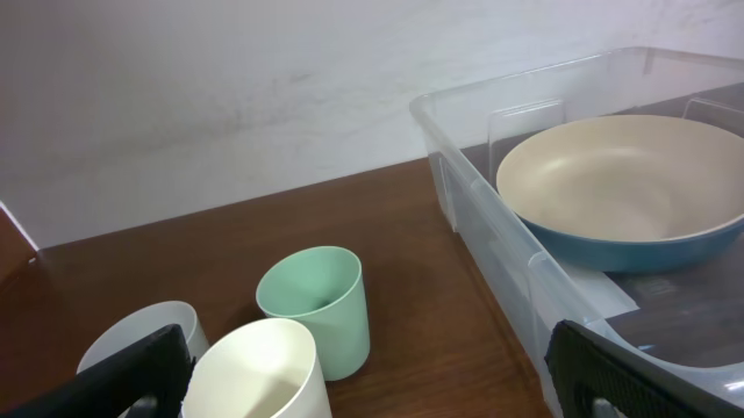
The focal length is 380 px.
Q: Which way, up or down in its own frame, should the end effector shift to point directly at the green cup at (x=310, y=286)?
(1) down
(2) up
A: (1)
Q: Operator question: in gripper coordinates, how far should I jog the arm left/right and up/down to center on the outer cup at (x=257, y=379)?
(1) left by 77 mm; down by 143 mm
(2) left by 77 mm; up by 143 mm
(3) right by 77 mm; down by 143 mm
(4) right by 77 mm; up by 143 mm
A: (1)
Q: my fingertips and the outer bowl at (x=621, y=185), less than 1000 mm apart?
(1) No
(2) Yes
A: (2)
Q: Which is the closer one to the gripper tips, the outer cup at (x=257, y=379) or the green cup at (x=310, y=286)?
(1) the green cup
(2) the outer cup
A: (2)
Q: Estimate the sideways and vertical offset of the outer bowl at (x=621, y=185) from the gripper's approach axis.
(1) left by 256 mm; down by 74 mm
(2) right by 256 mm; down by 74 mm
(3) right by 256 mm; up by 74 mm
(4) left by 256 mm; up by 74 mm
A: (2)
